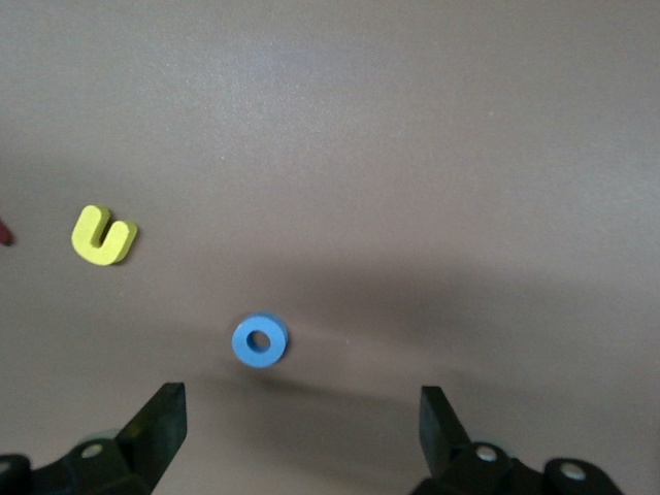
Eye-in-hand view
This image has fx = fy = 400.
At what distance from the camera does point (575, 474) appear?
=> 9.3 cm or so.
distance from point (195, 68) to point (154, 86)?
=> Best guess: 2.1 cm.
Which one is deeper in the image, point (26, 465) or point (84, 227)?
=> Point (84, 227) is the more distant one.
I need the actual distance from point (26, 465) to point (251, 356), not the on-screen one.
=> Approximately 9.2 cm.
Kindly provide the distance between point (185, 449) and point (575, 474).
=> ~17.9 cm
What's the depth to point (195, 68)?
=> I'd estimate 17.8 cm.
